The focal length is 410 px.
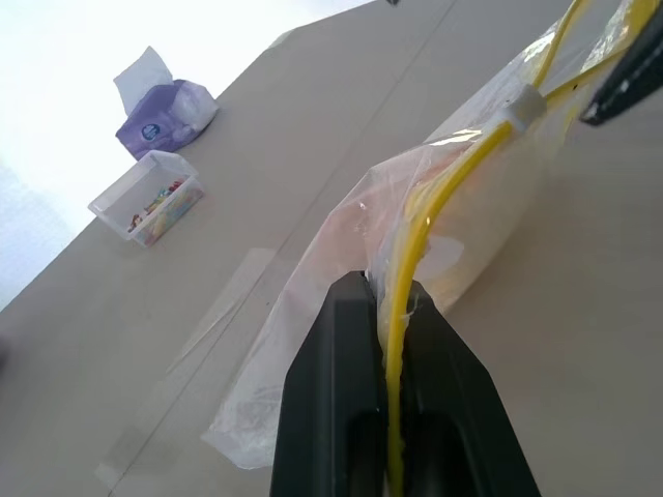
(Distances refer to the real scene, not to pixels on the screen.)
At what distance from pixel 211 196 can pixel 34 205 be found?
0.466 meters

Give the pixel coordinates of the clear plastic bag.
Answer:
(435, 237)

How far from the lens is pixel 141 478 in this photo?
0.221 m

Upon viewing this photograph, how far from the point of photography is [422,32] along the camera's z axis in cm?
44.3

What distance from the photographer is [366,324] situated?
68mm

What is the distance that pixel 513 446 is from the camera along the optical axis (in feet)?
0.185

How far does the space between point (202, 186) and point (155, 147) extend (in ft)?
0.654

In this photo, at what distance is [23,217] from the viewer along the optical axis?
68.7 centimetres

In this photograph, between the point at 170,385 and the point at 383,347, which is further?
the point at 170,385

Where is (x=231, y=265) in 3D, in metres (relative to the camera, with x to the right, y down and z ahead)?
(-0.078, 0.011, 0.318)

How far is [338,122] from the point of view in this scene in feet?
1.294

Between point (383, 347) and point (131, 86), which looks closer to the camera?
point (383, 347)

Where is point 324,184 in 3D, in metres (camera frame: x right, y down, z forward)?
(-0.006, -0.053, 0.330)

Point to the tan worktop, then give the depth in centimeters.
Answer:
[206,259], 34.5 centimeters

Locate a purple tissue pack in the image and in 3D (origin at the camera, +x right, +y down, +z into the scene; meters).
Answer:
(167, 105), at (-0.233, -0.207, 0.576)

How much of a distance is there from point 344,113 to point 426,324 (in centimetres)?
36.2

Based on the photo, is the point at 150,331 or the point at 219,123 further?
the point at 219,123

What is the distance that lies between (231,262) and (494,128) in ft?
0.918

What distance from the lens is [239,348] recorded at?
0.820 feet

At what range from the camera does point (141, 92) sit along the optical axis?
589mm
